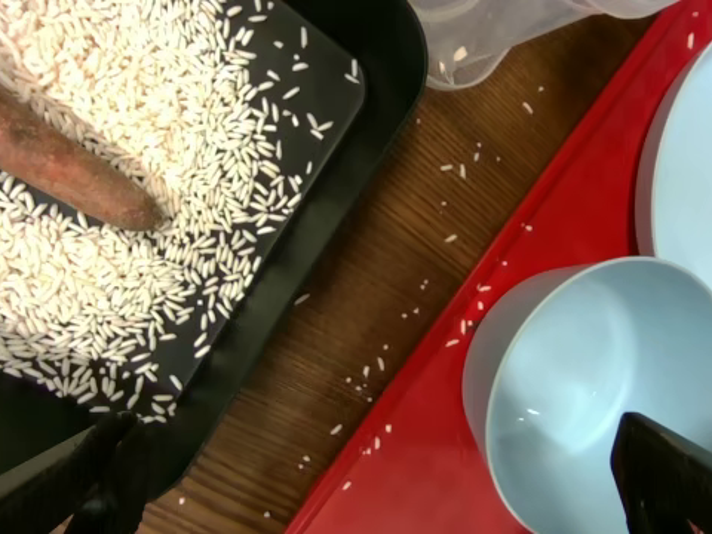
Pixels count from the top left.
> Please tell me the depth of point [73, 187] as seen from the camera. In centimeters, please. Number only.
16
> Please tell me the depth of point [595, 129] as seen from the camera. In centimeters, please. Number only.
22
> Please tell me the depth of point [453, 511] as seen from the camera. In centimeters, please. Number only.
23
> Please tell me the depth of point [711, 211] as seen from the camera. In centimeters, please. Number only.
24
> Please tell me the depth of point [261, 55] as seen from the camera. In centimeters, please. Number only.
18
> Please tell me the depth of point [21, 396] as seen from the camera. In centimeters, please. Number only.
17
